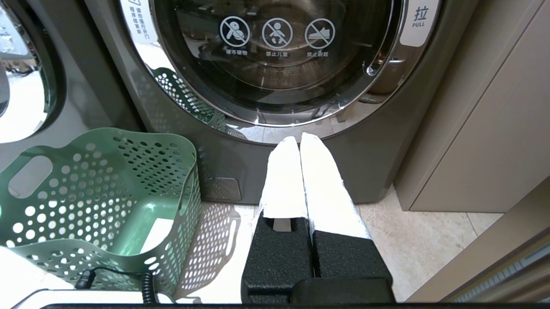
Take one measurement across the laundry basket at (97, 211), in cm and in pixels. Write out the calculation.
Actual span ≈ 32.5 cm
Edge pixels: (92, 268), (106, 128)
Span in pixels = √((106 - 92)² + (268 - 128)²) = 141 px
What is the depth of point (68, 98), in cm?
61.8
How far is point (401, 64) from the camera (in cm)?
51.0
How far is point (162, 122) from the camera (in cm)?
65.1
